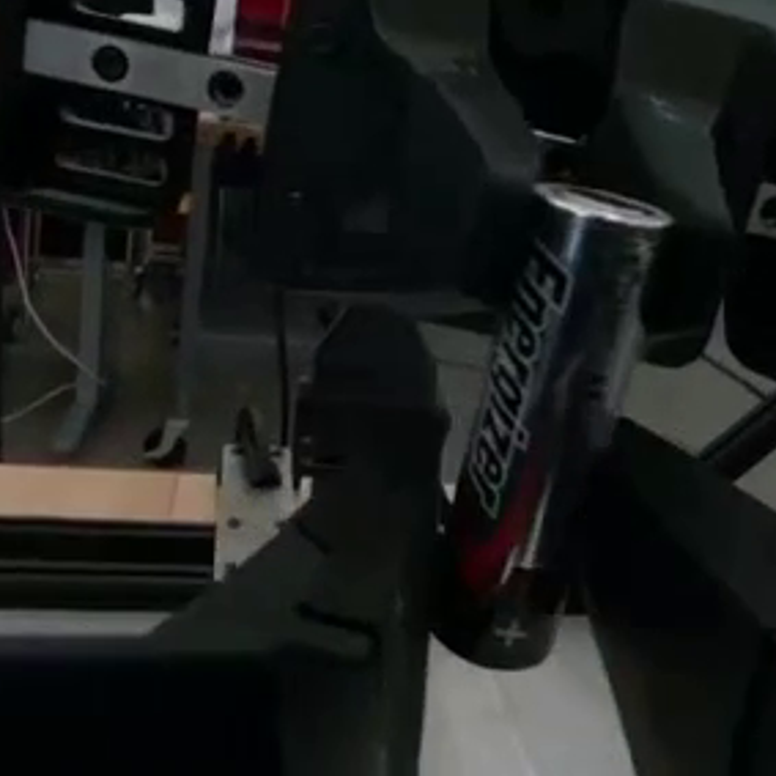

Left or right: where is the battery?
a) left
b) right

b

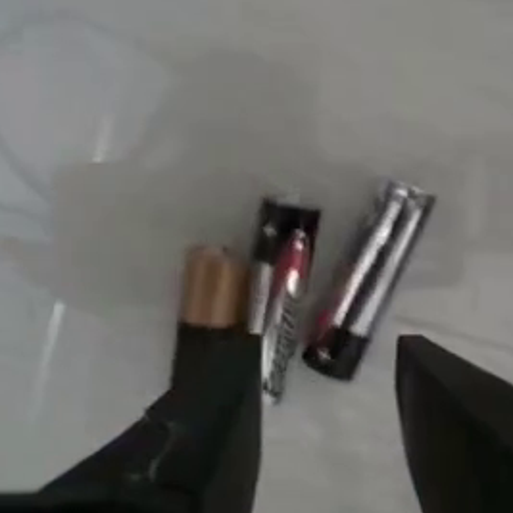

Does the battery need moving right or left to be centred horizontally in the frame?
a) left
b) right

a

